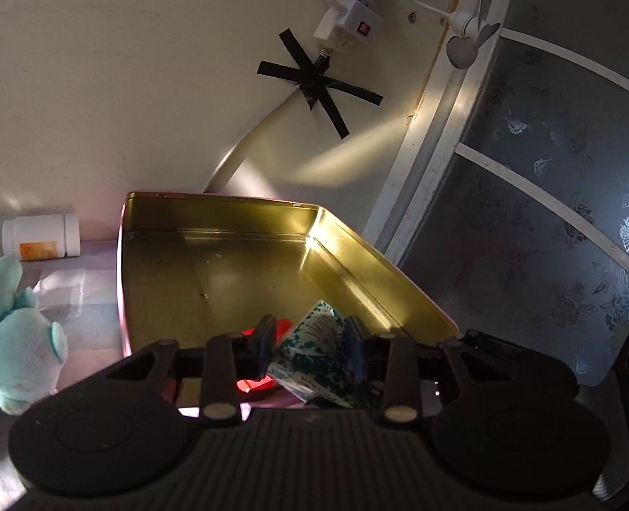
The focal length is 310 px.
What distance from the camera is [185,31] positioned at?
252 millimetres

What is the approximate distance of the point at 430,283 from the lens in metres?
0.606

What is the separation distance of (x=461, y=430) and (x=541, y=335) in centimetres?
52.9

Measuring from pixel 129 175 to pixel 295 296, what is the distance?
0.259 meters

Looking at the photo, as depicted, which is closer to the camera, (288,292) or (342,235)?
(288,292)

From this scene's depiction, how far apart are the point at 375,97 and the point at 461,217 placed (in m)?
0.275

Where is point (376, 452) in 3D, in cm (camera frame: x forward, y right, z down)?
(4.9, 1.2, 3.8)

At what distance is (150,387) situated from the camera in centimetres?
6.5

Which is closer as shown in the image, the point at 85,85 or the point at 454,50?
the point at 85,85

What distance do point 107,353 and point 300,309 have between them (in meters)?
0.222

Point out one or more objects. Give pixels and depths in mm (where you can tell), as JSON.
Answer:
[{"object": "plush toy", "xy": [20, 349]}, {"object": "gold-lined tin", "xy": [219, 283], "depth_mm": 345}, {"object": "patterned box", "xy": [317, 352], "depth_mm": 127}, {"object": "red box", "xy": [256, 384]}]

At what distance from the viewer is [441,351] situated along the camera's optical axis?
91 millimetres

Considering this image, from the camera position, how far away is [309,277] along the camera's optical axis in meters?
0.435

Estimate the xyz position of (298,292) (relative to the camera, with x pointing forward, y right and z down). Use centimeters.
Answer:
(39.3, -2.1, 4.8)

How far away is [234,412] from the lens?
0.061 meters

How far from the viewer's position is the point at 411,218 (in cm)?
61.1

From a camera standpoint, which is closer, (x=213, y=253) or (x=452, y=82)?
(x=213, y=253)

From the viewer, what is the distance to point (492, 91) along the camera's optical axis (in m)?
0.450
